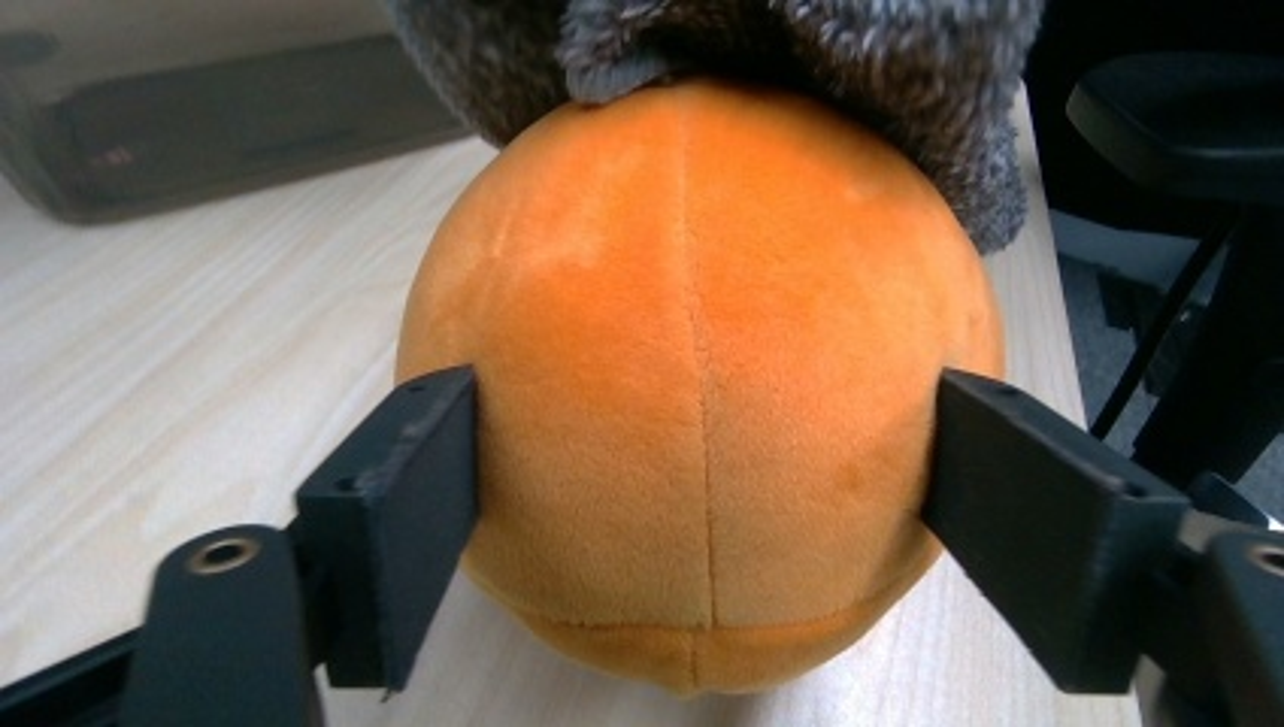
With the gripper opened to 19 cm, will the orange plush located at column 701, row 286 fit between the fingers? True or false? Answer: True.
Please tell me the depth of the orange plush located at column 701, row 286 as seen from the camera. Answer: About 7.6 cm.
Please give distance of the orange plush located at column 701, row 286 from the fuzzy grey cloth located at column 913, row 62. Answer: About 5.1 cm.
